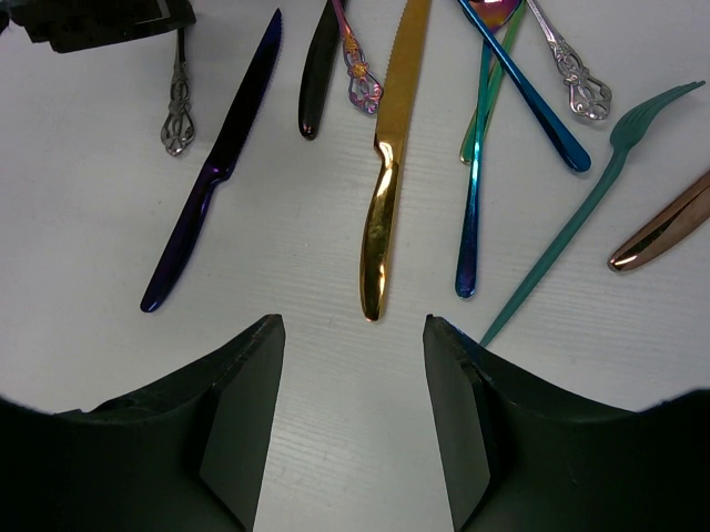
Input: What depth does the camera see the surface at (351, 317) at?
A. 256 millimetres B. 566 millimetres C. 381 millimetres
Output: A
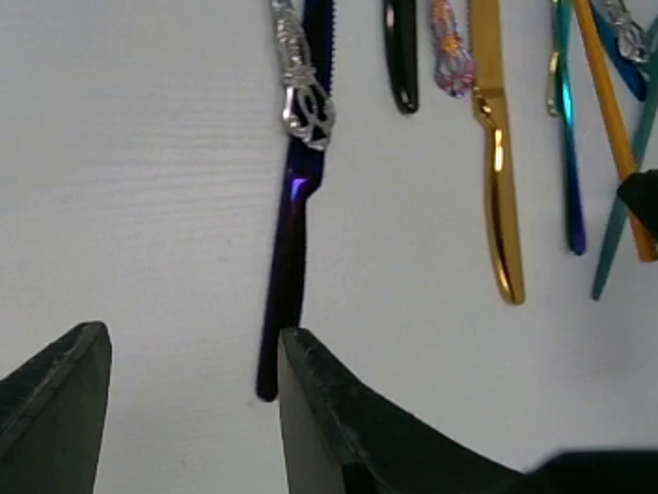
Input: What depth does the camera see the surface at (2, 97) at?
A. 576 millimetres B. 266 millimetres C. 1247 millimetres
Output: B
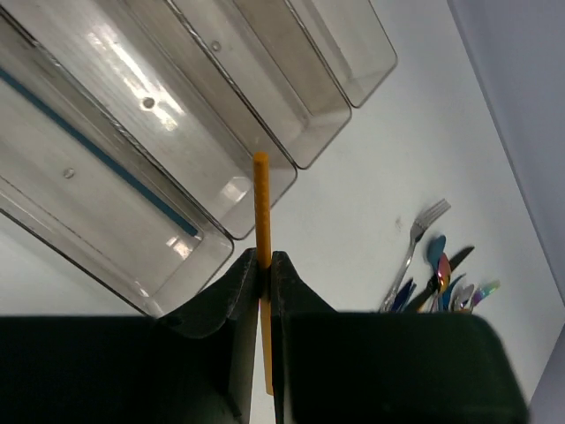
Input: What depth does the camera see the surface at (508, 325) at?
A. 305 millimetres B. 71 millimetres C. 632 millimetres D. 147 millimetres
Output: C
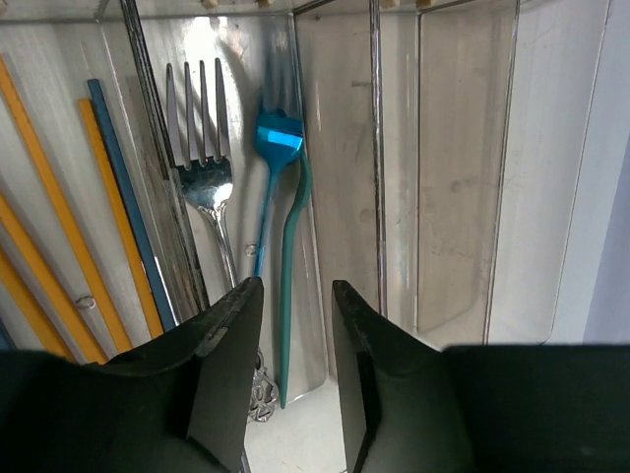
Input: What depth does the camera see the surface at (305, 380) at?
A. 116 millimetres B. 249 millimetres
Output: B
